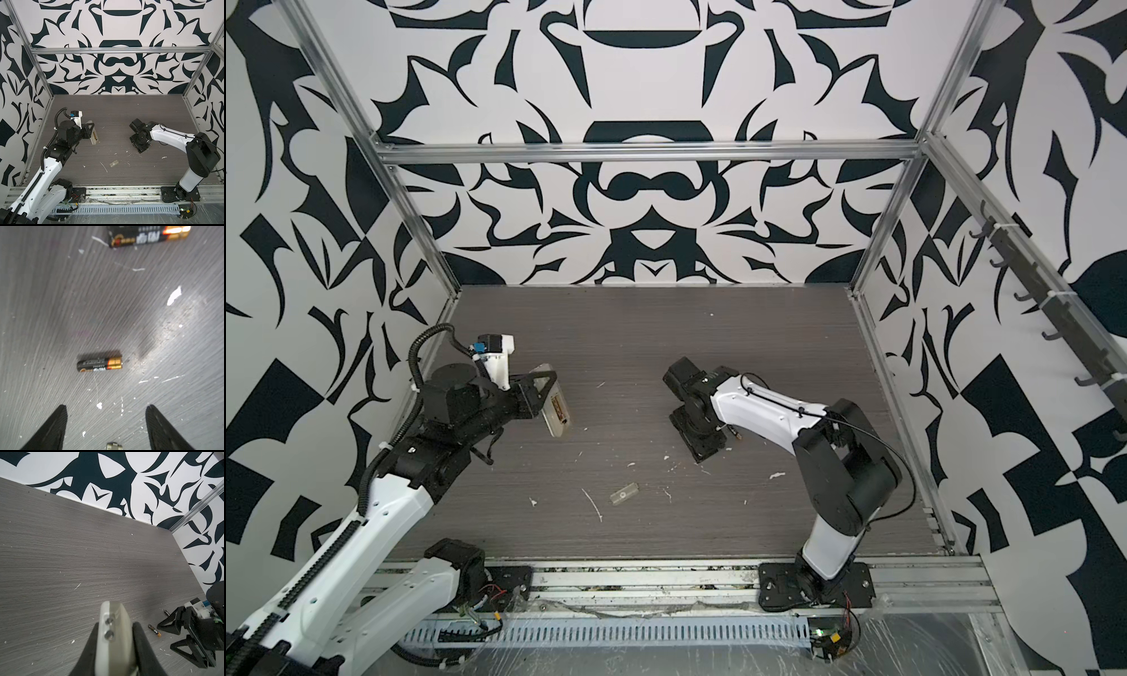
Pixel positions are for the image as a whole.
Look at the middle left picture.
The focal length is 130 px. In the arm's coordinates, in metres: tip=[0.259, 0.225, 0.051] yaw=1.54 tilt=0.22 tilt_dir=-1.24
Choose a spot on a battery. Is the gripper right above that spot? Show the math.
Battery: pixel (99, 364)
Going straight down, the gripper lands at: (113, 371)
Error right in the image ≈ -0.011 m
Error up in the image ≈ 0.015 m
Image right, in the arm's axes = (cos(yaw), sin(yaw)) = (cos(1.54), sin(1.54)) = (0.031, 1.000)
Image up, in the arm's axes = (-sin(yaw), cos(yaw)) = (-1.000, 0.031)
Move = error right * image right + error up * image up = -0.011 * (0.031, 1.000) + 0.015 * (-1.000, 0.031) = (-0.015, -0.011) m
Target = tip + move = (0.259, 0.225) + (-0.015, -0.011) = (0.244, 0.214) m
Length of the move = sqrt((-0.015)^2 + (-0.011)^2) = 0.019 m
Lined up (within 0.02 m)? 0.019 < 0.02, so yes
